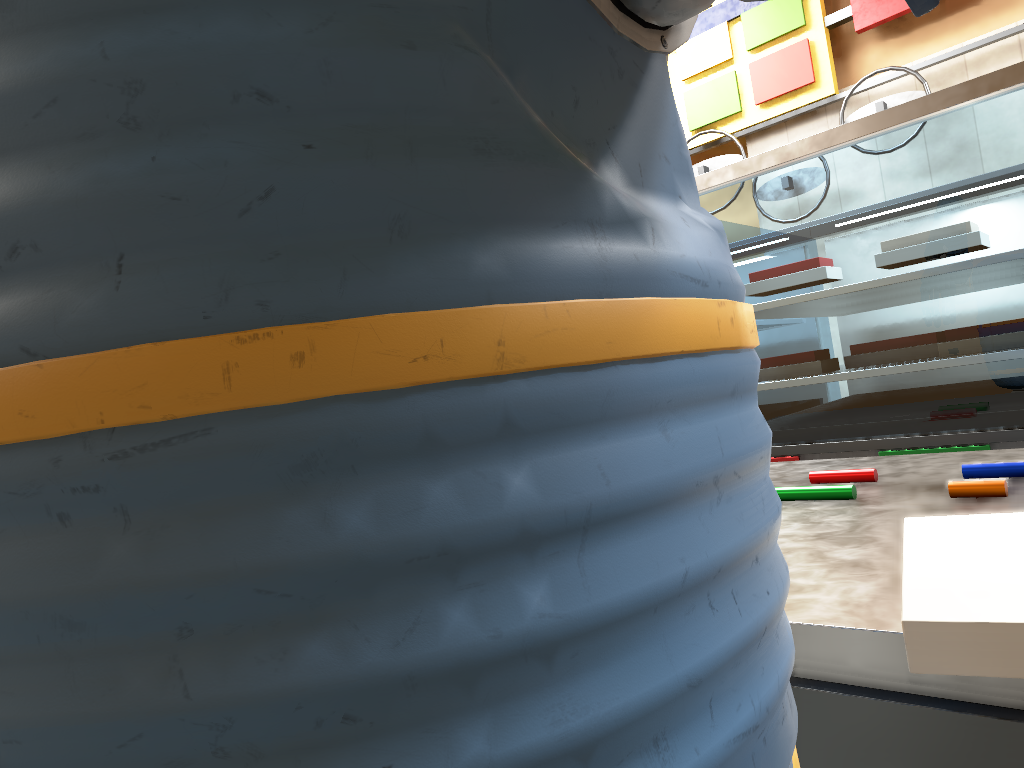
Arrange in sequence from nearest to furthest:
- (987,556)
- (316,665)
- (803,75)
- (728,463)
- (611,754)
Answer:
(316,665)
(611,754)
(728,463)
(987,556)
(803,75)

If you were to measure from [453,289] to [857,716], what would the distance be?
27.78 inches

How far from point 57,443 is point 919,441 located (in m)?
2.106

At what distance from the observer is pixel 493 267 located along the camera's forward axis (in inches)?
8.26

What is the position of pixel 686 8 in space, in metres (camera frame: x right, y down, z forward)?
(0.071, -0.153, 0.293)

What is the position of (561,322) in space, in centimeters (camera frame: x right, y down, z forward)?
(1.5, -1.9, 21.8)

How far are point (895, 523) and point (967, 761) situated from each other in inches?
20.26

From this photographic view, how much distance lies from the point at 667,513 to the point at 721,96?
15.957ft

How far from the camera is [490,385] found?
0.676 feet

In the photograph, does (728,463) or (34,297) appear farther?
(728,463)

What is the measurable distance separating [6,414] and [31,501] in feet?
0.079

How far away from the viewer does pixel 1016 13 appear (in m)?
3.718

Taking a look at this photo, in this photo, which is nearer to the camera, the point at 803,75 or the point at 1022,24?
the point at 1022,24

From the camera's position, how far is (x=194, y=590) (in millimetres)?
187

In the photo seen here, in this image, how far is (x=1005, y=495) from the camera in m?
1.162

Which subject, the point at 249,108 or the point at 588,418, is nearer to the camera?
the point at 249,108

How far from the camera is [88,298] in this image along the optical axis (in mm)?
189

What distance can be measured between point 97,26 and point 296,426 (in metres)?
0.122

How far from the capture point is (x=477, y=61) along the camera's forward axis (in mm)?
215

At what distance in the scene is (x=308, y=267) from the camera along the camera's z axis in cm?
19.4

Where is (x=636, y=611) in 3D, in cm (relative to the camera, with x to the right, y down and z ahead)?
(4.0, 7.2, 22.8)

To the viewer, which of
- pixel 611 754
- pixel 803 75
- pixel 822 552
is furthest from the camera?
pixel 803 75

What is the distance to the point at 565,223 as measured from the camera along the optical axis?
9.04 inches
